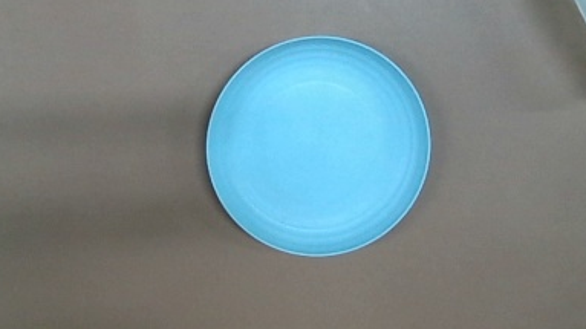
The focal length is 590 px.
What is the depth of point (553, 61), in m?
0.536
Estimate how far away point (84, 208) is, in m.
0.558
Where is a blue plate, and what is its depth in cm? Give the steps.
Pixel: (320, 133)
Endpoints: (207, 146), (429, 146)
Size in pixels = 429 - 207 = 222 px
Physical size ≈ 20.2 cm
Depth = focal length · physical size / size in pixels = 590 · 20.2 / 222 = 53.7 cm
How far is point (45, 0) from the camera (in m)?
0.528
